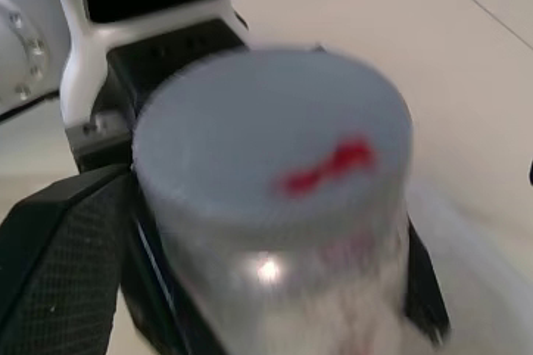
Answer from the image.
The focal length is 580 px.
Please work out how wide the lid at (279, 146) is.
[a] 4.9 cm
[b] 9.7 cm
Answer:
a
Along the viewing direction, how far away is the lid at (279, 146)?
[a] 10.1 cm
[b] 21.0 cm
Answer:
a
